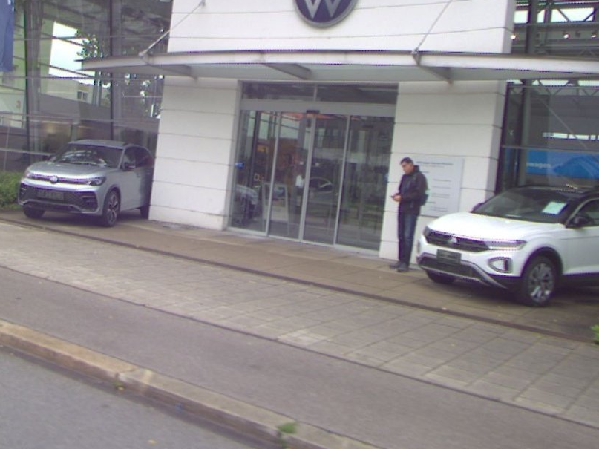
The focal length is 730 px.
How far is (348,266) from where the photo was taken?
40.1 ft

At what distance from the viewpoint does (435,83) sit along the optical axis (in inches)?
526

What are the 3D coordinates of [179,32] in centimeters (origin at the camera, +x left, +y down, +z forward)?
(266, -409, 1585)

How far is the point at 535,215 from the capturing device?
11010 mm

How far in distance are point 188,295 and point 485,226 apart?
4368 millimetres

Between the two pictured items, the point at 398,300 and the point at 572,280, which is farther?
the point at 572,280

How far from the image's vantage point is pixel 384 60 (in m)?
12.0

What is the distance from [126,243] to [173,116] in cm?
445

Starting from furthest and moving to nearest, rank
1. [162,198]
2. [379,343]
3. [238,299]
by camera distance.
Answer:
[162,198] → [238,299] → [379,343]

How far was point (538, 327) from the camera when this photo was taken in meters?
9.22

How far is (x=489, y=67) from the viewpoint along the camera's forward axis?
1145 cm

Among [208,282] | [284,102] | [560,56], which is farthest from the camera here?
[284,102]

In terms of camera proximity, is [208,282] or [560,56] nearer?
[208,282]

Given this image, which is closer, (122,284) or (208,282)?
(122,284)

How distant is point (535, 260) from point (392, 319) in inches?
103

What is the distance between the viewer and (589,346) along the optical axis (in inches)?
333

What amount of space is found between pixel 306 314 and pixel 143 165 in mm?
9042

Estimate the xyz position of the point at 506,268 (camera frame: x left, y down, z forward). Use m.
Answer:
(-2.63, 0.53, 10.15)

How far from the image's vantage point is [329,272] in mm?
11518

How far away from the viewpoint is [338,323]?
8045 mm

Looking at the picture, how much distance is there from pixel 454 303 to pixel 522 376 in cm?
329

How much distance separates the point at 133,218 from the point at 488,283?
8624 mm

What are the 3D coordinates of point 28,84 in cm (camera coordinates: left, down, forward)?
(809, -401, 2081)
